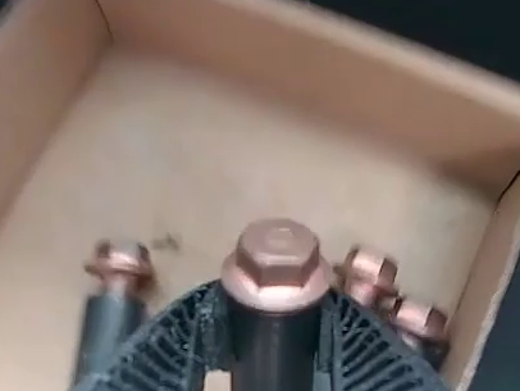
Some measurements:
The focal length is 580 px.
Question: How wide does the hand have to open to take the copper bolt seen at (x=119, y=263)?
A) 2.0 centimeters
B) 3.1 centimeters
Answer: A) 2.0 centimeters

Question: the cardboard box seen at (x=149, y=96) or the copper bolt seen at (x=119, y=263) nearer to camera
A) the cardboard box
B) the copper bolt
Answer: B) the copper bolt

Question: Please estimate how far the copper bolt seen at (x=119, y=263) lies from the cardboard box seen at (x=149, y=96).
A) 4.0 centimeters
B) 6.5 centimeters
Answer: B) 6.5 centimeters

